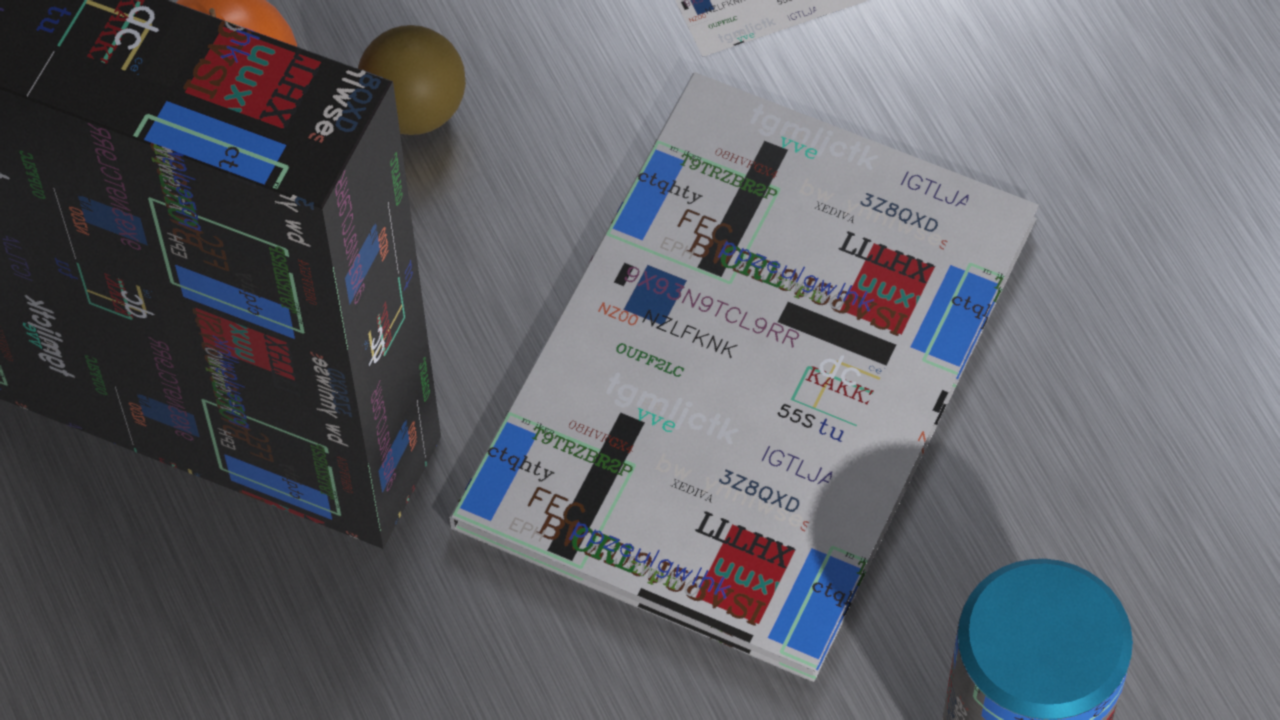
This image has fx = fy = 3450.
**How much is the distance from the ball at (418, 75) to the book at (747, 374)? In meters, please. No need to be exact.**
That's roughly 0.2 metres.

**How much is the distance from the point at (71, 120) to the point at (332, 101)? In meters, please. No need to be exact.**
That's roughly 0.1 metres.

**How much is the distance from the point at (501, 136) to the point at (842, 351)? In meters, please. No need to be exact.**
That's roughly 0.2 metres.

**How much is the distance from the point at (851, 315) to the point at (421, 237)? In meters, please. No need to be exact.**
That's roughly 0.2 metres.

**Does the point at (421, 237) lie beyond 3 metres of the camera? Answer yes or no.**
No

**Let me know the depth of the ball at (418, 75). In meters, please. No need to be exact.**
Approximately 1.5 metres.

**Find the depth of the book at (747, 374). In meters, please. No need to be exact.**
About 1.5 metres from the camera.

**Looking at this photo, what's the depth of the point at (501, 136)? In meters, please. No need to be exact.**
The point at (501, 136) sits about 1.6 metres away.

